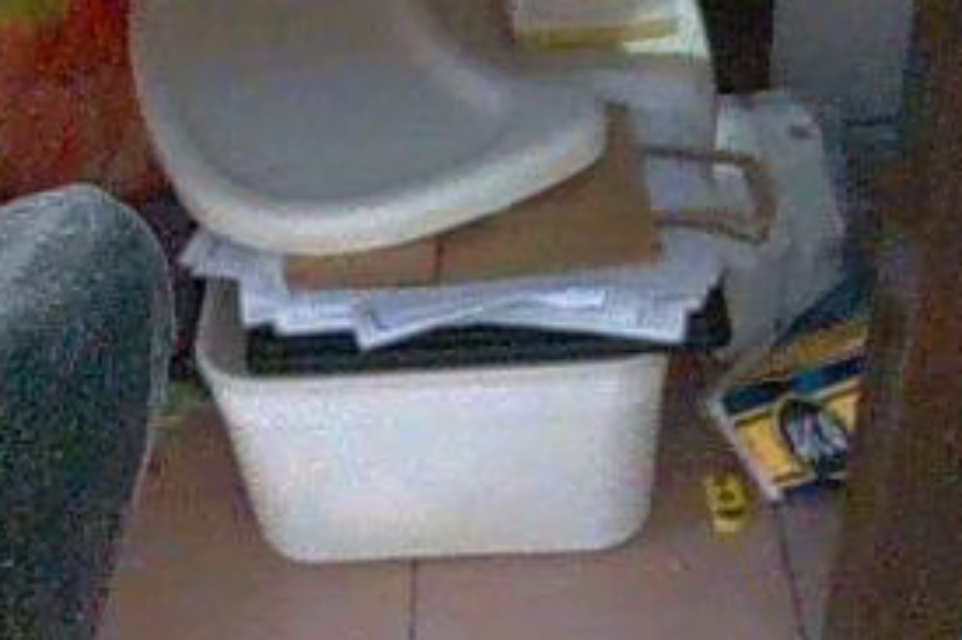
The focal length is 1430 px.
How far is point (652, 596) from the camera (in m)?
1.010
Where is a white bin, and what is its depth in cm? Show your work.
Location: (515, 459)
Edges: (224, 416), (653, 484)
Size in the image = √((653 - 224)² + (484 - 416)²) = 434 px
True size ≈ 30.3 cm
Distance = focal length × true size / size in the image = 1430 × 30.3 / 434 = 99.8 cm
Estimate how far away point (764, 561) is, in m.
1.026
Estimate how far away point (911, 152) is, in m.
0.623
